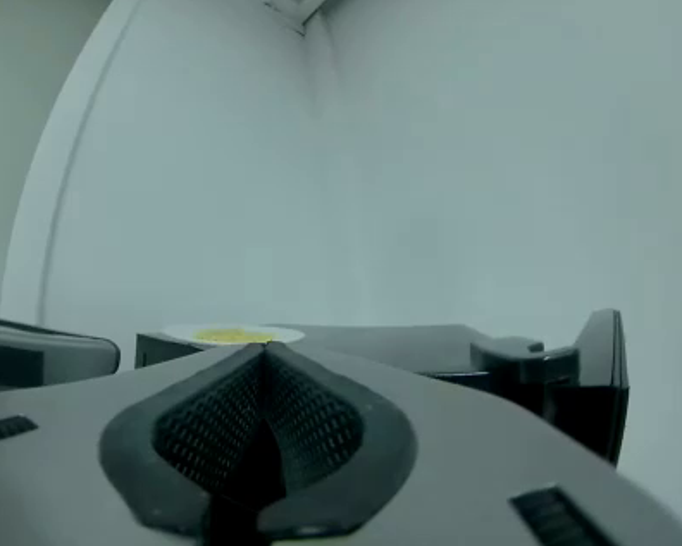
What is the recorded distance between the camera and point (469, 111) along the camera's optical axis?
0.744m

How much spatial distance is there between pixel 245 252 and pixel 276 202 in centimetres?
23.1

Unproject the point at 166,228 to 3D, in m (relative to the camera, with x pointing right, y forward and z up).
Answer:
(-0.470, 0.596, 0.108)

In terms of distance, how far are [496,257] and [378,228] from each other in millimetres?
410

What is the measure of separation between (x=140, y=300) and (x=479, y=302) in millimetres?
935

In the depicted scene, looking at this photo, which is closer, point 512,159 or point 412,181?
point 512,159

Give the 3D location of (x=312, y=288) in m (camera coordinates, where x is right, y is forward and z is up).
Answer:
(-0.102, 0.971, -0.058)

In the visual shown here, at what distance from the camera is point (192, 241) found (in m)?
0.649

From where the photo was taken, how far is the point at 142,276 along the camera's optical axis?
54.6 cm

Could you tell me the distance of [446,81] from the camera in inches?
30.44

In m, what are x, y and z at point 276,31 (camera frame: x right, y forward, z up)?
(-0.275, 0.993, 1.274)

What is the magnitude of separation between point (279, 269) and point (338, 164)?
510mm

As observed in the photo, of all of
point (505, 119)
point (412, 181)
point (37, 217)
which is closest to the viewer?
point (37, 217)

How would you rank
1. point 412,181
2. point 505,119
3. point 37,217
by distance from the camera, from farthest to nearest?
1. point 412,181
2. point 505,119
3. point 37,217

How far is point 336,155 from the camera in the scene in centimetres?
103.4

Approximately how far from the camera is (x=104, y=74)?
1.383 feet

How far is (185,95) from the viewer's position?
0.632 metres

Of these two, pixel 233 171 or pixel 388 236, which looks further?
pixel 388 236

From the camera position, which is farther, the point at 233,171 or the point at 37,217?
the point at 233,171

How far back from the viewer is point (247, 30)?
848 millimetres

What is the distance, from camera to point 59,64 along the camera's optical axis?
407mm

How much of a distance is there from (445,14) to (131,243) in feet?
4.458

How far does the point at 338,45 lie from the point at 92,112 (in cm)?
122.3
